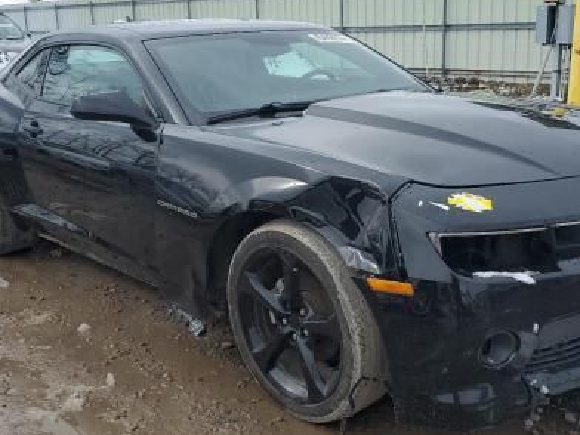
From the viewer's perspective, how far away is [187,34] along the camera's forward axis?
3.69 metres

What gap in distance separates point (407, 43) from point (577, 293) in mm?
14798

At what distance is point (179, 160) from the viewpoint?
10.1ft

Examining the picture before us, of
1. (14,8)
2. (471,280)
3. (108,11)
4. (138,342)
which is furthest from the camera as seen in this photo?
(14,8)

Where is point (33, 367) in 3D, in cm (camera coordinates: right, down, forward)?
(-117, 69, 344)

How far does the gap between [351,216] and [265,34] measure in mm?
1747

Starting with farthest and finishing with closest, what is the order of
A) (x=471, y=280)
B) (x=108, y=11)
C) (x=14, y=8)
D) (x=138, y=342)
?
(x=14, y=8) → (x=108, y=11) → (x=138, y=342) → (x=471, y=280)

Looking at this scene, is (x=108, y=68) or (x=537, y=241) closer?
(x=537, y=241)

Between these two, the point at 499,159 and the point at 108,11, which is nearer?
the point at 499,159

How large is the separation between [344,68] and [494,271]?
6.20ft

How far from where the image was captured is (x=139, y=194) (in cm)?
333

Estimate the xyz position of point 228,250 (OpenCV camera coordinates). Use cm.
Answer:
(-25, 14, 303)

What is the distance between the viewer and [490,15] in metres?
14.8

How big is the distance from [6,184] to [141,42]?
157 cm

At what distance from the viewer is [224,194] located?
113 inches

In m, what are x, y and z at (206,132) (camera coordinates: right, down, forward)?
(-0.34, -0.35, 3.07)

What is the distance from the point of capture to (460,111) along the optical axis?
122 inches

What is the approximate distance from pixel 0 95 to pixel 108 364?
6.79 feet

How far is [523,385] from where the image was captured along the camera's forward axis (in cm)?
230

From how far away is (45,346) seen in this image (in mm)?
3659

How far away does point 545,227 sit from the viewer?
7.55 feet

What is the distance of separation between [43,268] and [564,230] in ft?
11.3
